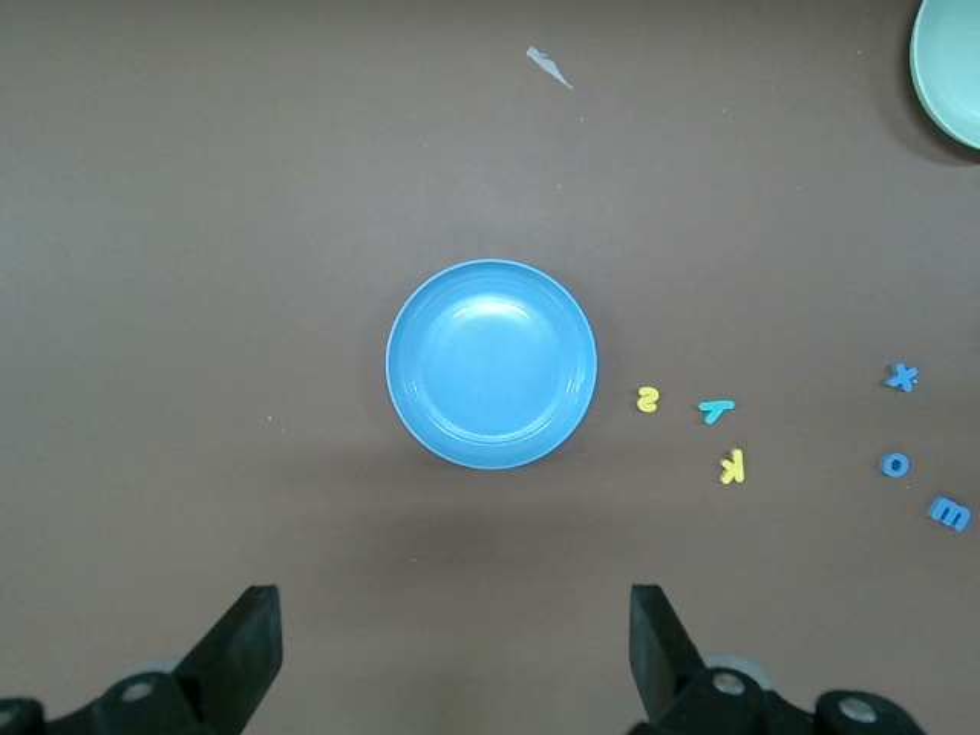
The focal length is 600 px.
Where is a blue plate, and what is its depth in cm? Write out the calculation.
Position in the image: (492, 345)
Opposite edges: (386, 364), (596, 364)
Span in pixels = 596 - 386 = 210 px
True span ≈ 19.7 cm
Distance from the camera = focal length × true span / span in pixels = 600 × 19.7 / 210 = 56.3 cm
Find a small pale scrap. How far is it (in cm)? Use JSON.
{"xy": [539, 57], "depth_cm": 55.6}
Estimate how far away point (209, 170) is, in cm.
56.1
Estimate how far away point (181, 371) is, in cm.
57.8
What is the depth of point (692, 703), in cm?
10.1
